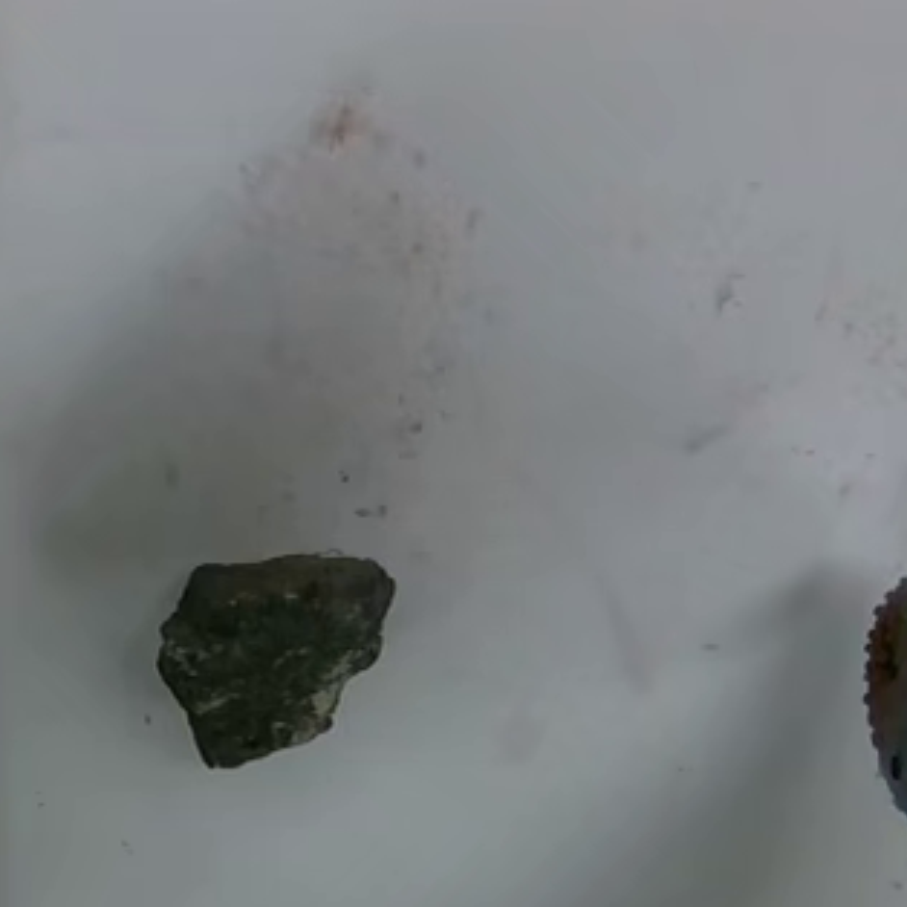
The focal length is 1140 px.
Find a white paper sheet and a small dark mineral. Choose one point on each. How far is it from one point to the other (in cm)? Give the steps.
White paper sheet: at (645, 290), depth ≈ 10.9 cm
Small dark mineral: at (267, 642), depth ≈ 10.9 cm
Offset in the image plane ≈ 5.0 cm
Depth offset = 10.9 - 10.9 = 0.0 cm
Total distance = √(offset in the image plane² + depth offset²) = √(5.0² + 0.0²) = 5.0 cm
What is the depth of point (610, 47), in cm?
10.0
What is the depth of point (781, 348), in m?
0.11
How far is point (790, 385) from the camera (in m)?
0.11
